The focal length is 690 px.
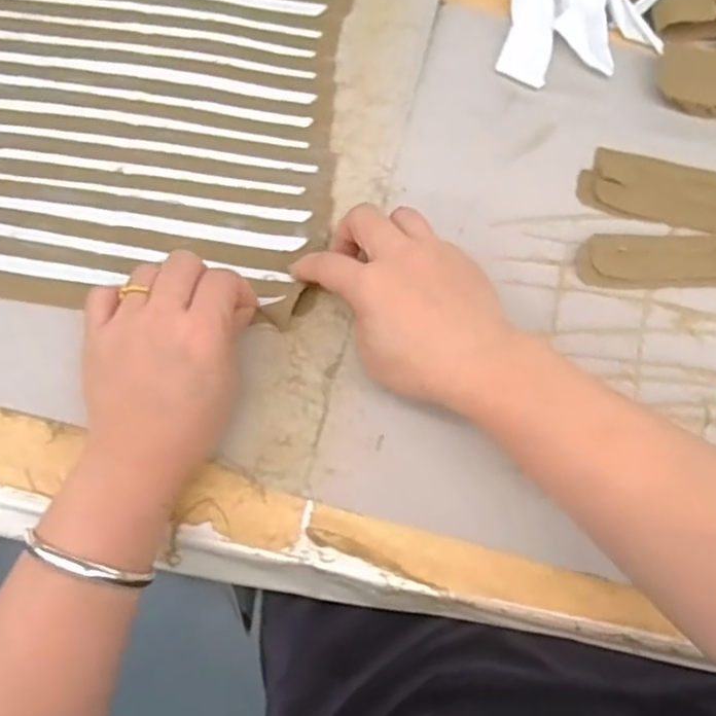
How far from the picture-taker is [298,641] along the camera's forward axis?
1.737ft

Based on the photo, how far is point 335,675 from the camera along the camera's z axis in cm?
48.3

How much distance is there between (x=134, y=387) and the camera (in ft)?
1.109

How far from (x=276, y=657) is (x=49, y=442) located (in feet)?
0.867

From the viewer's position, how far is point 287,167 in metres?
0.449

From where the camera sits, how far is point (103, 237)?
0.426m

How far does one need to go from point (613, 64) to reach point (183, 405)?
1.213 ft

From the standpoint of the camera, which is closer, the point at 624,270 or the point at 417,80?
the point at 624,270

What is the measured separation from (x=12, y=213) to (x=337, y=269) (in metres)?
0.213

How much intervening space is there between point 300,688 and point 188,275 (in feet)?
1.018

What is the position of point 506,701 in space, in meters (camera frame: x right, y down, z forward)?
(0.099, 0.229, 0.459)

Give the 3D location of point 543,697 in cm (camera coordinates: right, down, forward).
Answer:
(12.5, 22.8, 46.0)

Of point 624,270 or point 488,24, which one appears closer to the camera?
point 624,270

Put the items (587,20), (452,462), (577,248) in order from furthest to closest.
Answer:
(587,20) > (577,248) > (452,462)

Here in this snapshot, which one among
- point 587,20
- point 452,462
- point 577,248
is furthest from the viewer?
point 587,20

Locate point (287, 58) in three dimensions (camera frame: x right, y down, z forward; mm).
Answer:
(-48, -204, 474)

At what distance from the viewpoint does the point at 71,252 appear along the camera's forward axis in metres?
0.424

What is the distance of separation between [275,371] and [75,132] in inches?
8.23

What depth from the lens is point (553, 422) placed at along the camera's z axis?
30.2 cm

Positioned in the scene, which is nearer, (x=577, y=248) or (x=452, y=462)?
(x=452, y=462)

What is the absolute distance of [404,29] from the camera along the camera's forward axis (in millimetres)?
478

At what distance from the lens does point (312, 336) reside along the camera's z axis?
409 millimetres

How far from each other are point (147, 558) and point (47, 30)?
1.215 ft
